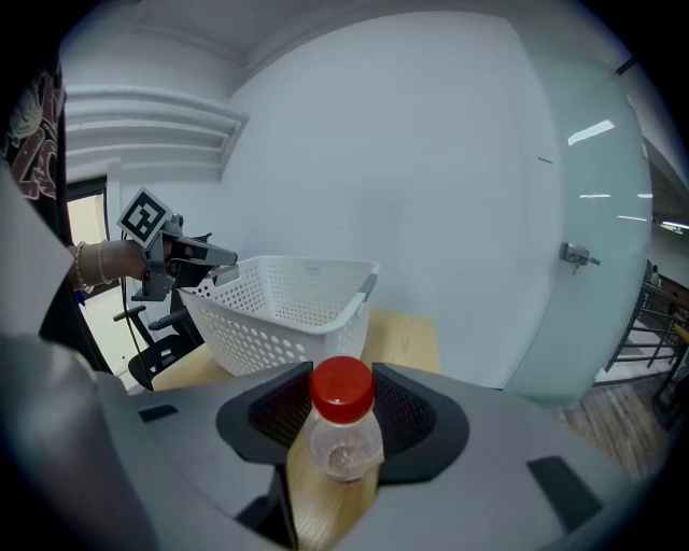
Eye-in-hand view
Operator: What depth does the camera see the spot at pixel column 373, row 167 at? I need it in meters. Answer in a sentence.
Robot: The estimated depth of the spot at pixel column 373, row 167 from the camera is 0.704m.
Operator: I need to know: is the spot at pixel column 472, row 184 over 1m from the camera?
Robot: No.
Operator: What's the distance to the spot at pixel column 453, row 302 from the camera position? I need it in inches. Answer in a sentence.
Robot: The camera is separated from the spot at pixel column 453, row 302 by 29.0in.
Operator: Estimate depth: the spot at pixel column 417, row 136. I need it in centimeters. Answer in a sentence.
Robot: The camera sees the spot at pixel column 417, row 136 at a depth of 56.9cm.
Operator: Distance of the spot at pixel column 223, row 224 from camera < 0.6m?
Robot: No.
